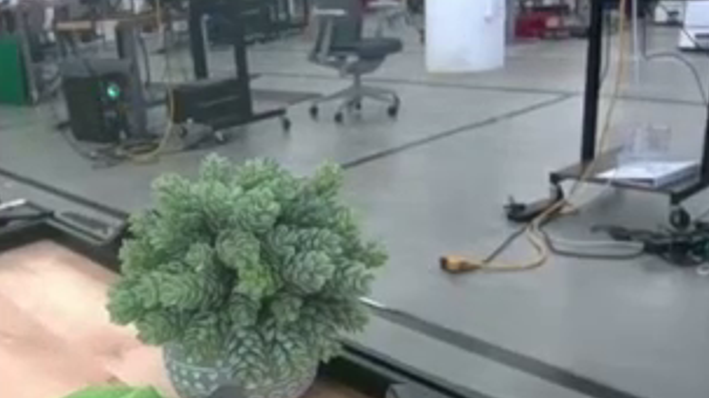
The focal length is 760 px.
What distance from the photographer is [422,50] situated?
19.431 ft

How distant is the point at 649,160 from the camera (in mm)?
3741

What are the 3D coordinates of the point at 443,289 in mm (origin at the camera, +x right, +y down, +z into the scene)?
(306, 326, 2756)

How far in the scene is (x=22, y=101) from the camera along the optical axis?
5.06m

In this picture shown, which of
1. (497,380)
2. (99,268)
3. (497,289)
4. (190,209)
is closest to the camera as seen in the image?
(190,209)

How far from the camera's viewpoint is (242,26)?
4928 millimetres

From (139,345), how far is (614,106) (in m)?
4.15

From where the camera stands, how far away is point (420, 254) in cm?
307.8

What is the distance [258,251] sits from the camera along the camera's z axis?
0.38m

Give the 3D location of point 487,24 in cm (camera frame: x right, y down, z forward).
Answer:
(86.2, -115.1, 543.0)

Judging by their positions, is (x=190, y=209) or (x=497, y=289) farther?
(x=497, y=289)

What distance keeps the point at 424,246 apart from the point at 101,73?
252.6 cm

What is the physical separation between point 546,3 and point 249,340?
626.2cm

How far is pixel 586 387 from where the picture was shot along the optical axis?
2.10 meters

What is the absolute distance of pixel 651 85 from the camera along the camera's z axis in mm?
4548

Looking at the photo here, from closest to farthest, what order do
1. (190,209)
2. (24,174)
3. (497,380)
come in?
(190,209) < (497,380) < (24,174)

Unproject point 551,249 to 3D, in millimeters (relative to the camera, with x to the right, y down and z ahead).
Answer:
(744, 204, 3068)

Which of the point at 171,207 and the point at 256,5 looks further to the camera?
the point at 256,5

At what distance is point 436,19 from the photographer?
546.8cm

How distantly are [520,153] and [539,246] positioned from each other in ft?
4.59

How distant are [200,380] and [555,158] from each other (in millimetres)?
4037

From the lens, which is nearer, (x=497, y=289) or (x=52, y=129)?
(x=497, y=289)

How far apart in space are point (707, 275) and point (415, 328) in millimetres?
1054
